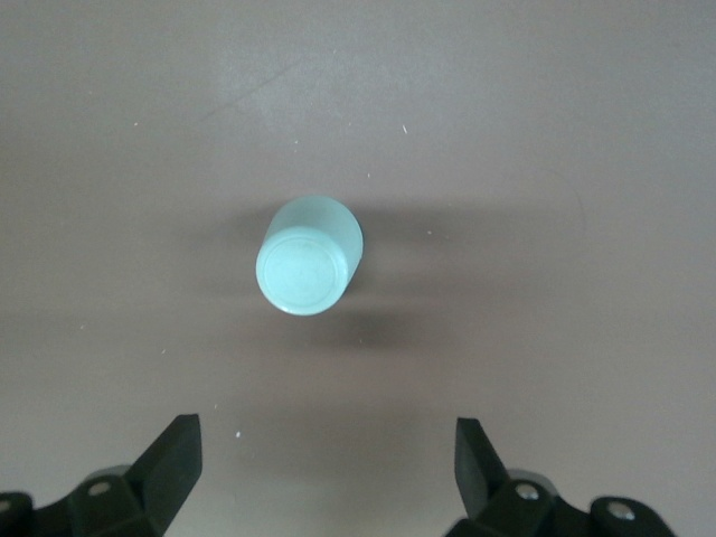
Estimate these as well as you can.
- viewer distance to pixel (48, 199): 330mm.
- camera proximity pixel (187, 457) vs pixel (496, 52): Pixel (187, 457).
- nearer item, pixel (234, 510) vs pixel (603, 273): Pixel (603, 273).
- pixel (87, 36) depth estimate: 298mm.
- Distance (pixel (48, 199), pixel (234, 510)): 320mm.
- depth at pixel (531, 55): 300mm.
